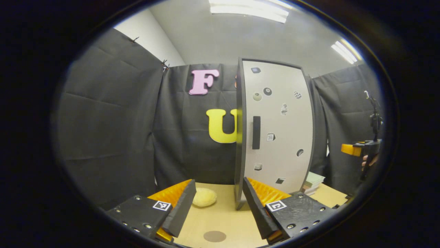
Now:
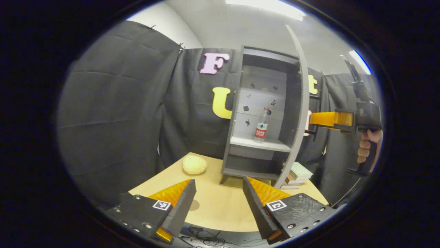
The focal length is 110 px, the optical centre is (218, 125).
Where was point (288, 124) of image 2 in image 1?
hidden
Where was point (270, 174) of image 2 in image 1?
hidden
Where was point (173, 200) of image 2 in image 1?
on the gripper
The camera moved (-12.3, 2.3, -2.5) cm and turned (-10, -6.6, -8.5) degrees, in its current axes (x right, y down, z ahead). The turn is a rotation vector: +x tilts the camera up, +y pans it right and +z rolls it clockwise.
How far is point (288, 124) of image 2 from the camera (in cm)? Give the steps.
Same point in image 1: hidden, so can't triangulate
Depth by eye ≈ 64.0 cm
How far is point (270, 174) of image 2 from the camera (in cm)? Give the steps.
Same point in image 1: hidden, so can't triangulate
Depth by eye ≈ 57.3 cm
